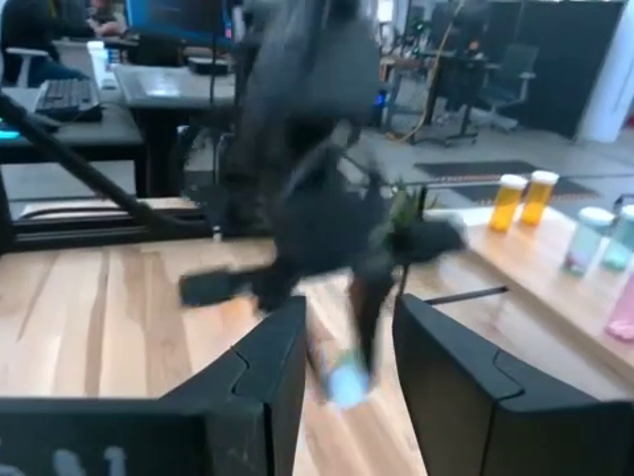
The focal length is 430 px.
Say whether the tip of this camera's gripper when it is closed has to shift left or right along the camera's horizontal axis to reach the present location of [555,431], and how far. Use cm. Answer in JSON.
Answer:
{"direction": "right", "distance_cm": 1.7}

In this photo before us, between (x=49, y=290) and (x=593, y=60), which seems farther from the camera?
(x=593, y=60)

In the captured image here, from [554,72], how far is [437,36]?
5.227 ft

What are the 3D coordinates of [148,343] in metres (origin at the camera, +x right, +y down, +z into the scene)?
(-0.194, 0.121, 0.487)

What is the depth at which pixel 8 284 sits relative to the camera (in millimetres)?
554

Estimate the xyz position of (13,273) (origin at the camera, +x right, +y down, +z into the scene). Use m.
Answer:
(-0.421, 0.049, 0.579)

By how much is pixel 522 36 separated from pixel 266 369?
6094 millimetres

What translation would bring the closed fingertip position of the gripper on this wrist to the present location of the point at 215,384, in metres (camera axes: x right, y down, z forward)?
(-0.023, 0.002, -0.048)

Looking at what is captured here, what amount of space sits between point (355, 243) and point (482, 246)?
278 millimetres

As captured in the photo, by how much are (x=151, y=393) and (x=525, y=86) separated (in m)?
5.881

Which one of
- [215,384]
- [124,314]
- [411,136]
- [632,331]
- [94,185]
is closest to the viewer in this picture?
[215,384]

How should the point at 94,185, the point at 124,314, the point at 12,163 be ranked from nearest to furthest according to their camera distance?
1. the point at 124,314
2. the point at 94,185
3. the point at 12,163

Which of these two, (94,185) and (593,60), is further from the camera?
(593,60)

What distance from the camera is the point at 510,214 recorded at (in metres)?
0.491

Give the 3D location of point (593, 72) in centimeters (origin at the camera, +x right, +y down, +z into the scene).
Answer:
(326.5, -195.6, 505.3)

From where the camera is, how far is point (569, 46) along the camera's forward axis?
16.476ft

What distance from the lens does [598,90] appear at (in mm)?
5095

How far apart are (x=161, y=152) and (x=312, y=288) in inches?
24.42

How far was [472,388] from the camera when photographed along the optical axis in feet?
0.207

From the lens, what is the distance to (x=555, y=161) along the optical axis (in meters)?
4.622

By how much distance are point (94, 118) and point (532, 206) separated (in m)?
1.025

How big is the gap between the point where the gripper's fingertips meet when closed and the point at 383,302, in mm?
167

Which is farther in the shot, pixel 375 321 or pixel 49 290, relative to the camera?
pixel 49 290

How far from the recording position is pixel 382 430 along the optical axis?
1.354ft

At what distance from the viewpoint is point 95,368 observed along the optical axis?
44.4 centimetres

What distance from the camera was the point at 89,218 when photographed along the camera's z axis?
698 millimetres

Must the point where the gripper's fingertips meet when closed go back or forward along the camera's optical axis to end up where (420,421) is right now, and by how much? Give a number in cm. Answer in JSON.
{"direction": "back", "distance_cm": 2.5}
